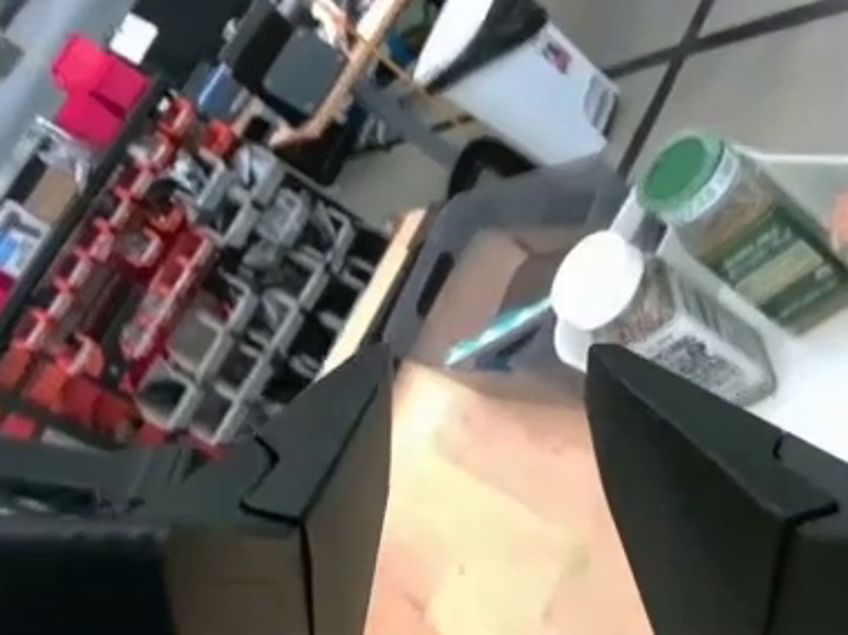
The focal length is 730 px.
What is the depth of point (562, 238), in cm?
56.3
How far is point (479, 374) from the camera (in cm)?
51.3
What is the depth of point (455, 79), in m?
2.133
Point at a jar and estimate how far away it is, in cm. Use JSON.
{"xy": [735, 220], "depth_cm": 30.4}
